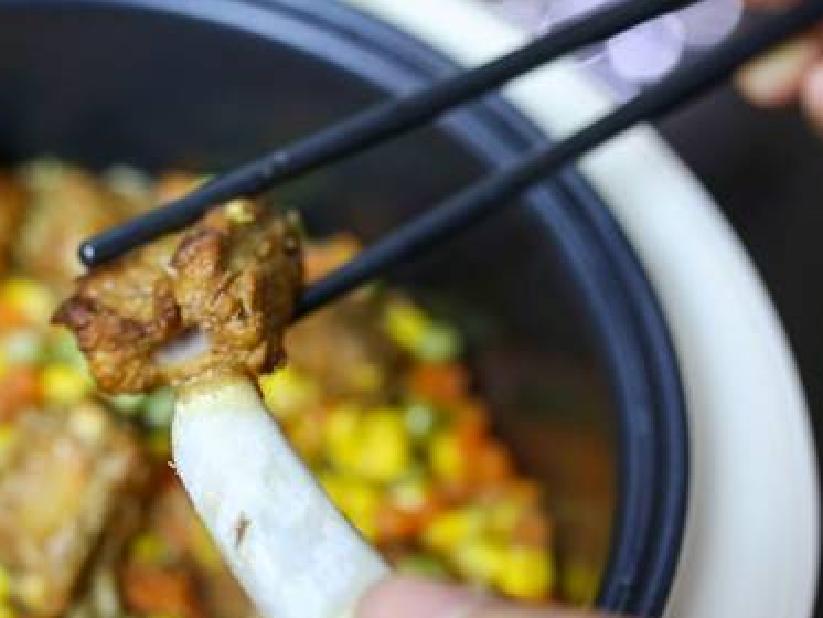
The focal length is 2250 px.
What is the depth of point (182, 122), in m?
0.48
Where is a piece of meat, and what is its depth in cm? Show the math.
Location: (193, 301)
Edges: (82, 349), (301, 252)
Apparent size = sqrt((301 - 82)^2 + (349 - 252)^2) = 240 px
Actual size: about 3.6 cm
Depth = focal length * actual size / apparent size = 2250 * 3.6 / 240 = 33.8 cm
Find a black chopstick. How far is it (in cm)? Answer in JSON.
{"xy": [647, 107], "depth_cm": 37.1}
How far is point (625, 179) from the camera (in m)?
0.42
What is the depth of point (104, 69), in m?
0.47
